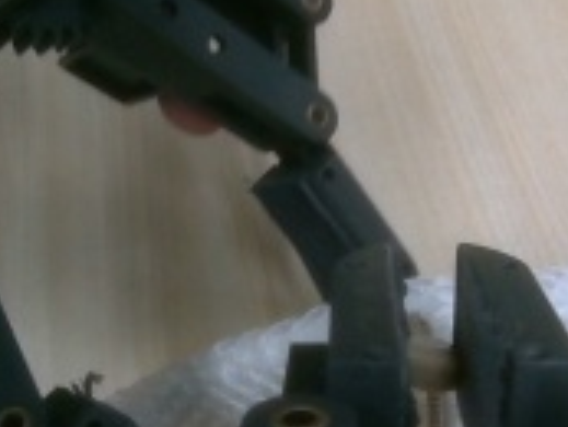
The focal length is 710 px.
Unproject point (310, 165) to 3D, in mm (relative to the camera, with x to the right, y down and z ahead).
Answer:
(6, -10, 147)

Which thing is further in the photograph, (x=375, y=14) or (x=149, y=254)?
(x=375, y=14)

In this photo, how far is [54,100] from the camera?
21.5 cm

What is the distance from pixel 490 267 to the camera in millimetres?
91

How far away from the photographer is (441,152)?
187mm

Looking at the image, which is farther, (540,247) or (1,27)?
(540,247)

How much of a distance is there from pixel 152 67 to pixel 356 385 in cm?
8.0

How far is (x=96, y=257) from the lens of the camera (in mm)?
191

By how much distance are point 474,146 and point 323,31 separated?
58 mm

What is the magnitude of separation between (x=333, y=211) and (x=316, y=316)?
0.110 ft

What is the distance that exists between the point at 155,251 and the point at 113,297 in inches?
0.62

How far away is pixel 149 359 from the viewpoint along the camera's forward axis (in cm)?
17.7

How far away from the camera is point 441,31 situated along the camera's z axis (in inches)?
8.02

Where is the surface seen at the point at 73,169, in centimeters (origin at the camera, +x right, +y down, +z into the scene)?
(-5.7, -1.2, 20.4)

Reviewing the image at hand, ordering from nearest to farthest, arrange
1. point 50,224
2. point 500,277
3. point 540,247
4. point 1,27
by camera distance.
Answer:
1. point 500,277
2. point 1,27
3. point 540,247
4. point 50,224

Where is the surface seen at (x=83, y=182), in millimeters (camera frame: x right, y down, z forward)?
(-54, -8, 202)

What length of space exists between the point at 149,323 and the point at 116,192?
0.04 meters

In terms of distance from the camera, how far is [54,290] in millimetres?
189

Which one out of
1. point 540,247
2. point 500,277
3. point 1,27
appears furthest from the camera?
point 540,247

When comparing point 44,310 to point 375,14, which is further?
point 375,14

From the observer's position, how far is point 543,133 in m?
0.18

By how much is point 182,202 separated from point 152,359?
4.3 cm

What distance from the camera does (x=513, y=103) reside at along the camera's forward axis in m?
0.19
